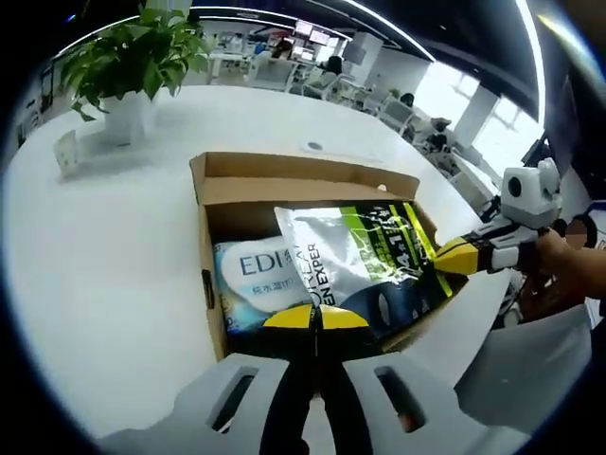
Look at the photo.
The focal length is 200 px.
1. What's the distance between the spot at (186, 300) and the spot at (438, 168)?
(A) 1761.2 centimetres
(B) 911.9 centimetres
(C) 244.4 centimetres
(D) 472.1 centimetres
D
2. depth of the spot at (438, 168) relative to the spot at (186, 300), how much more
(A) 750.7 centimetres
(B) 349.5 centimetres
B
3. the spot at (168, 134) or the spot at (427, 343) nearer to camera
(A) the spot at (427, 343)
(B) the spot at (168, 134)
A
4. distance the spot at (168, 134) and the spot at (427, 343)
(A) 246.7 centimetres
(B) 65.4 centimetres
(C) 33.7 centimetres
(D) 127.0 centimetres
B
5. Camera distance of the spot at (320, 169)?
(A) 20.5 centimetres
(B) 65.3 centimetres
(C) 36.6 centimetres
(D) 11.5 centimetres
C
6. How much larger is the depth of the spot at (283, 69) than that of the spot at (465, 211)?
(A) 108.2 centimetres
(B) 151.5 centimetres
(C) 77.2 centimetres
A
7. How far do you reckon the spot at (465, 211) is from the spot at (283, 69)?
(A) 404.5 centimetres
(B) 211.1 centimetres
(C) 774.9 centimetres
B
